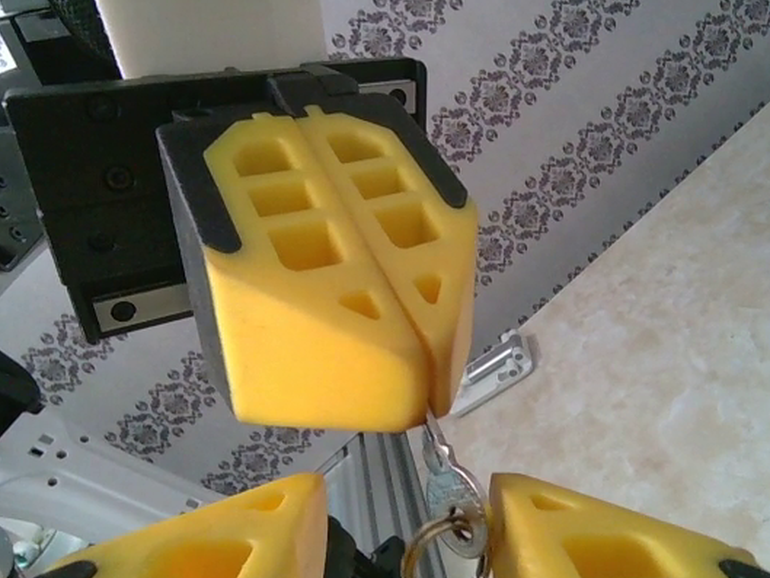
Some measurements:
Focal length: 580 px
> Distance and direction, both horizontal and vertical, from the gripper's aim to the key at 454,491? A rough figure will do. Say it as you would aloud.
right: seven millimetres, up: five millimetres
